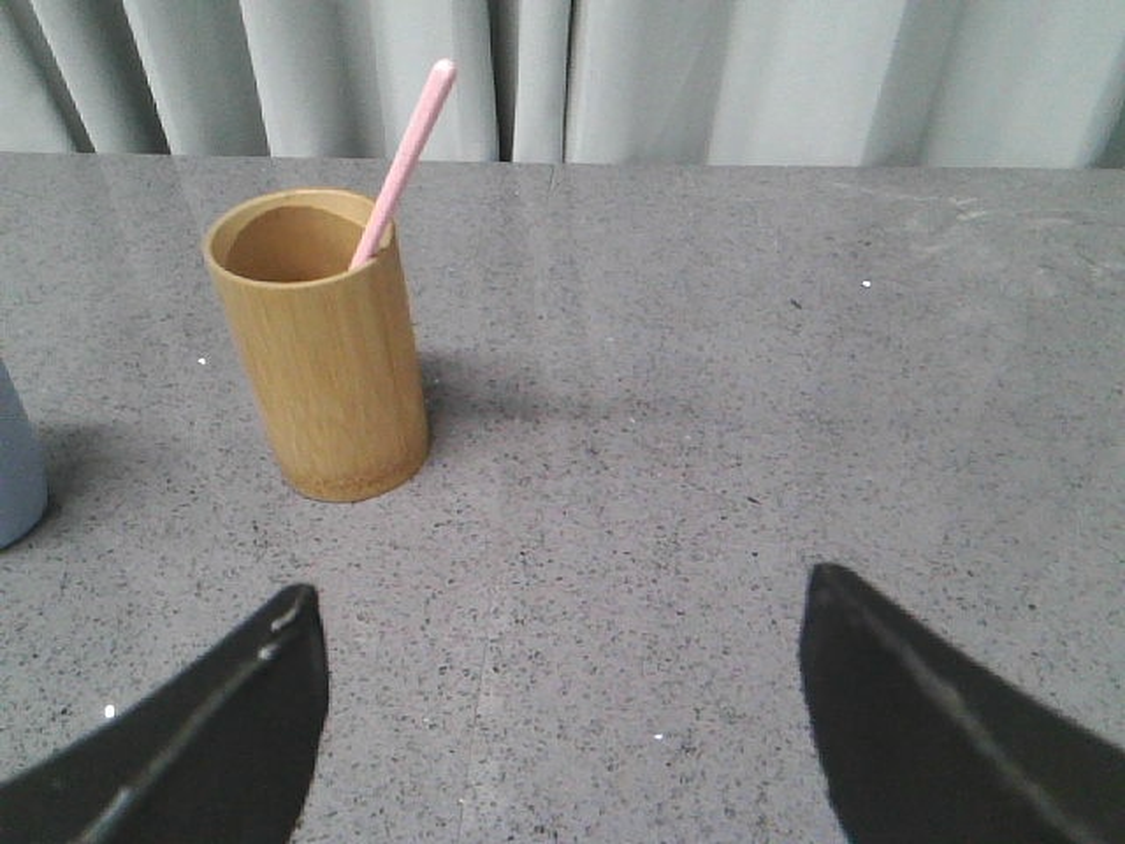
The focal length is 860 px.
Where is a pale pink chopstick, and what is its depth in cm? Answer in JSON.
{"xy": [443, 71], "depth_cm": 28.8}
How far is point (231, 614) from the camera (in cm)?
37.9
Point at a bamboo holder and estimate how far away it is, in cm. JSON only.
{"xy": [322, 333], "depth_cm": 35.2}
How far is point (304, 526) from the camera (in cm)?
41.5
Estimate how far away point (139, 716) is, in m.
0.081
